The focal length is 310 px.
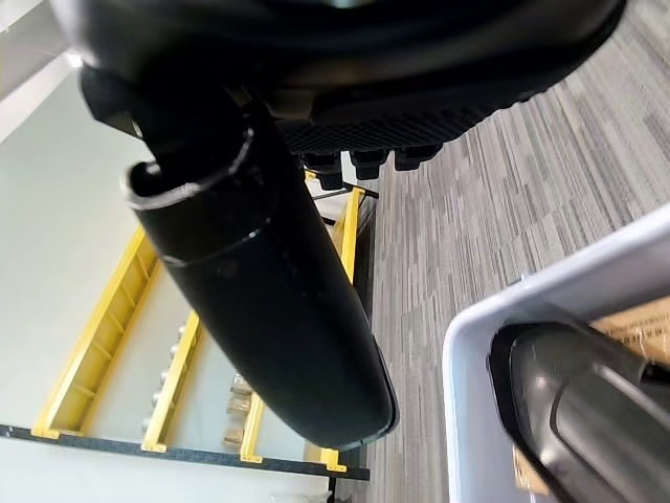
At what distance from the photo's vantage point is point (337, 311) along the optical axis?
0.068m

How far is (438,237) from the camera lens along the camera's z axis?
137.5cm

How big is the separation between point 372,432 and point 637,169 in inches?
34.83

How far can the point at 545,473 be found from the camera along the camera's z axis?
0.242 meters

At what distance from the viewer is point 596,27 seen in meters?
0.048

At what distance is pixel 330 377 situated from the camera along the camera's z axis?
0.241 ft

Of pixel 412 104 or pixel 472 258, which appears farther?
pixel 472 258

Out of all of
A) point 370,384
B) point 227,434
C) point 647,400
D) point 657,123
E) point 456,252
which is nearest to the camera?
point 370,384

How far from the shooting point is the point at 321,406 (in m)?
0.077

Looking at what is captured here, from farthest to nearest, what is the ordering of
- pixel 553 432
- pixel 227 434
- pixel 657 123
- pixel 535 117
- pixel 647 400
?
pixel 227 434 > pixel 535 117 > pixel 657 123 > pixel 553 432 > pixel 647 400

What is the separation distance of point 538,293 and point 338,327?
0.874 ft

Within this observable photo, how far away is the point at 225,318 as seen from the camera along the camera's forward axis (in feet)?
0.205

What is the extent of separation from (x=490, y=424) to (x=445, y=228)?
3.582 feet

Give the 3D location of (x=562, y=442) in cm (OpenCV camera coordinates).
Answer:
(17.1, 13.8, 23.4)

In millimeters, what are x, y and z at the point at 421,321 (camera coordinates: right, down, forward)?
(374, 268, 1342)

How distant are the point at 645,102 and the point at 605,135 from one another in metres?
0.093

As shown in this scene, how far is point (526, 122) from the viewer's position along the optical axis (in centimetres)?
101.9

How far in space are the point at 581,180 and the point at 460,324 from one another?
0.691 meters

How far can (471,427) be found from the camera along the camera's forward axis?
1.091 feet

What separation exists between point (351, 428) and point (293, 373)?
0.026 m

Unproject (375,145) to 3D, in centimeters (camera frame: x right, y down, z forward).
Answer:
(1.1, -2.9, 8.1)

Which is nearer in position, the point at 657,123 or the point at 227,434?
the point at 657,123

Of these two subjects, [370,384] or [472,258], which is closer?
[370,384]
